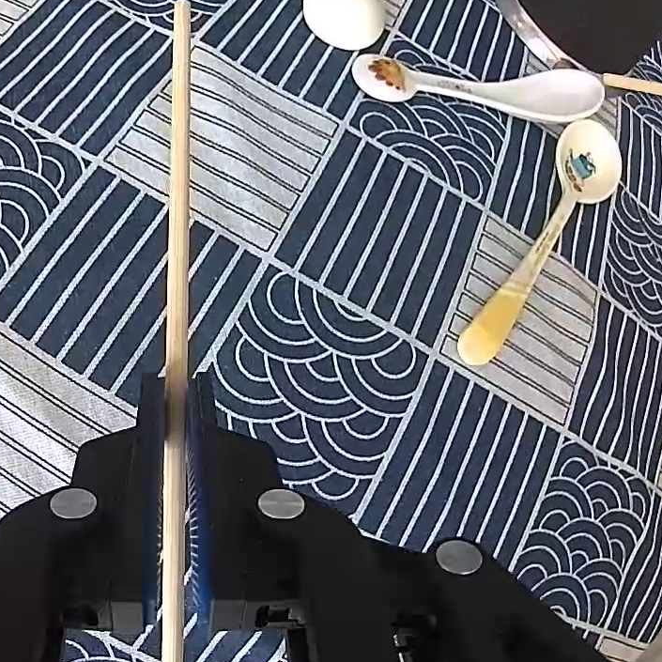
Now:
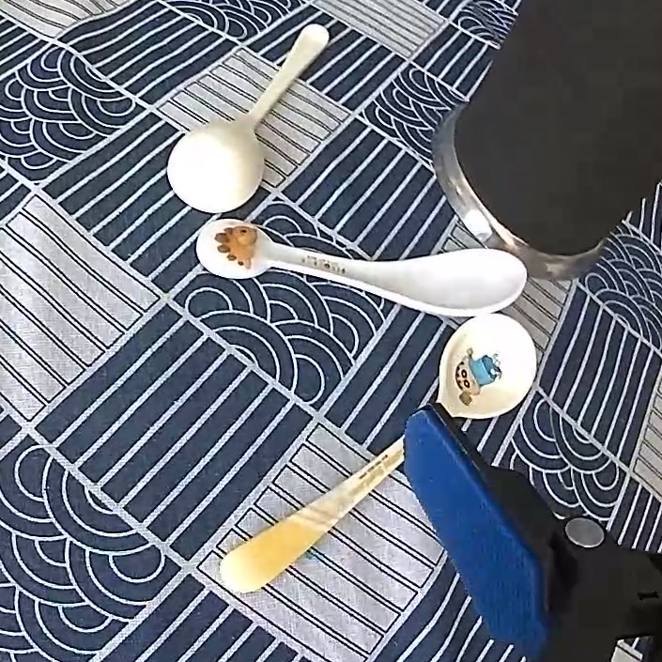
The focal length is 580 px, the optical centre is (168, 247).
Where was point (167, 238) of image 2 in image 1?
[325, 74]
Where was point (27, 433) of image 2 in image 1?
[268, 262]
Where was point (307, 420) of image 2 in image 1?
[479, 214]
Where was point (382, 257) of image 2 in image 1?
[488, 79]
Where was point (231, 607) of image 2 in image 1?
[472, 381]
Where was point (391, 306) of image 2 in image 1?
[506, 118]
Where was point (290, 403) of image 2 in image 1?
[463, 201]
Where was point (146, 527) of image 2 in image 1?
[394, 324]
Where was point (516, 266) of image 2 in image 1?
[595, 81]
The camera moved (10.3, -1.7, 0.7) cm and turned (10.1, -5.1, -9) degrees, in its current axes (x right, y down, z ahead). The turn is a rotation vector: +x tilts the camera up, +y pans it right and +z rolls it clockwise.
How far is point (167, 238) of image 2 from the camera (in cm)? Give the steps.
Match in image 1: (325, 74)
Lens distortion: too large to triangulate
Estimated depth ≈ 24.5 cm
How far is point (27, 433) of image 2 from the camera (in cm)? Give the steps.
Match in image 1: (268, 262)
Lens distortion: too large to triangulate
Estimated depth ≈ 19.8 cm
